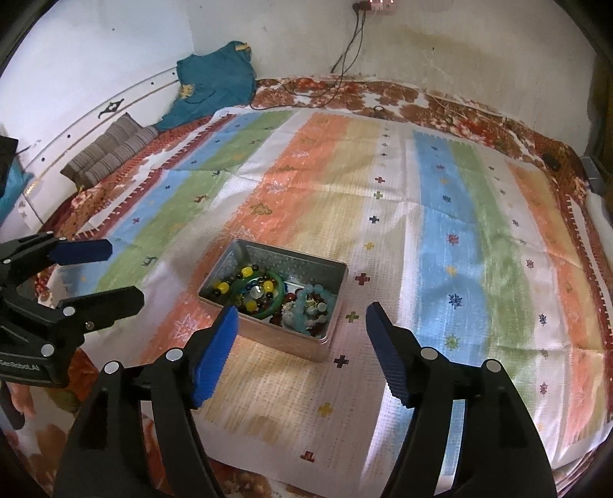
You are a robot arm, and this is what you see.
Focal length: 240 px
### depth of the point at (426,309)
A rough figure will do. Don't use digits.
twenty-six centimetres

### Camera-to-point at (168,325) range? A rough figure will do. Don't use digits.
twenty-six centimetres

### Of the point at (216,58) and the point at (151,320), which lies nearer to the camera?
the point at (151,320)

